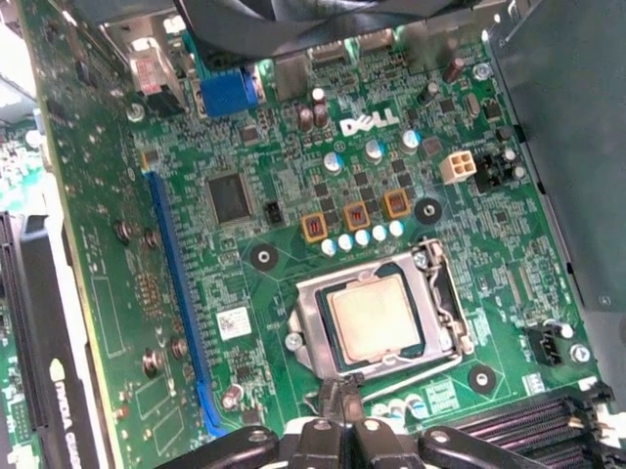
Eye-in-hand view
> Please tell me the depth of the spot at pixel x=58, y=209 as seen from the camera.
9.7 centimeters
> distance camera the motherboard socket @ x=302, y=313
16.2 centimeters
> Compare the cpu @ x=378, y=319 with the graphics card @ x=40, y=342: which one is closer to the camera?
The graphics card
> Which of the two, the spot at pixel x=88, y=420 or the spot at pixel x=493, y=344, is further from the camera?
The spot at pixel x=493, y=344
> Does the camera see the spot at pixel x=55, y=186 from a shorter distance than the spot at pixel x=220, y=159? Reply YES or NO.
YES
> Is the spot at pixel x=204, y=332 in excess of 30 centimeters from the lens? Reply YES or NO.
NO
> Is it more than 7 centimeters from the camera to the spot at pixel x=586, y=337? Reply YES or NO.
YES
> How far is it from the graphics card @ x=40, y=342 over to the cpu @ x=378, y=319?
11.5 centimeters
